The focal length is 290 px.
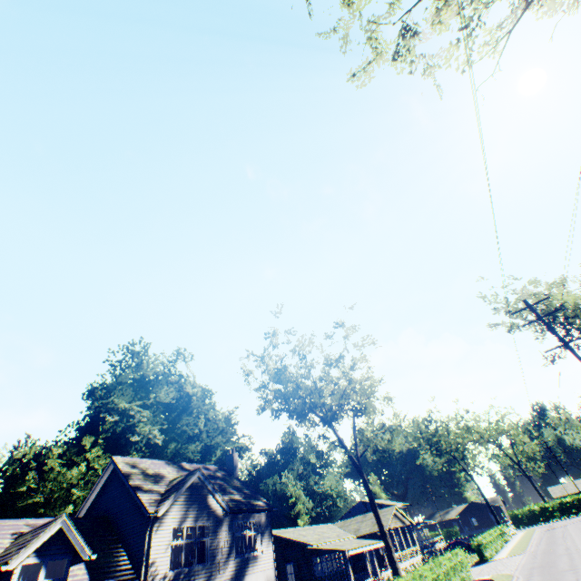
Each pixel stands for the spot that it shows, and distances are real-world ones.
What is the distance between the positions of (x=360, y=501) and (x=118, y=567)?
57.6 m

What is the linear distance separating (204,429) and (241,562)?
126 ft

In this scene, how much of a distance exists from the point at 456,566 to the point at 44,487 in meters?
38.6

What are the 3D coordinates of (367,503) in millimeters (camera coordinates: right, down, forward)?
(15472, 42938, 58594)

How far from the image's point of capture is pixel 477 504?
7412 centimetres

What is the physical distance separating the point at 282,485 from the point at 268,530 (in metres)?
50.9

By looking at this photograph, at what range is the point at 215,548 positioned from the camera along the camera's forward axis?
59.8 feet

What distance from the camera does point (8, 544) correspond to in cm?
1406

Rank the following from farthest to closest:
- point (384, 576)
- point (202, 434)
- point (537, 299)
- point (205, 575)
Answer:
point (202, 434), point (384, 576), point (537, 299), point (205, 575)

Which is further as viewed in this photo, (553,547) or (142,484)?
(553,547)

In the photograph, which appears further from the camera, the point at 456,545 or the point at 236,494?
the point at 456,545

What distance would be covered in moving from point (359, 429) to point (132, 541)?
21.4 meters

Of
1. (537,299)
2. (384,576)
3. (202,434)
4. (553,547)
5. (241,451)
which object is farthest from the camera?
(241,451)

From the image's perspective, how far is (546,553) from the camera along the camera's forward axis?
26.2 m

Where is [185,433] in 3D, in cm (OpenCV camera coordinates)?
(-1848, 2519, 5119)

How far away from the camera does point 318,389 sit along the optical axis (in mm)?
29734

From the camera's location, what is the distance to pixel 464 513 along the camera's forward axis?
7481 centimetres

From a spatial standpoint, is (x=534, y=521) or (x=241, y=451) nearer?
(x=241, y=451)

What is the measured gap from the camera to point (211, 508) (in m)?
19.4

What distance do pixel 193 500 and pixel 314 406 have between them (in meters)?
11.5

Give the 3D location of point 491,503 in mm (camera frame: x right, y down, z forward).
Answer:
(51957, 55007, 75062)

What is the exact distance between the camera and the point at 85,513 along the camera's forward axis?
66.9 feet

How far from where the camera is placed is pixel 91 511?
66.0 feet
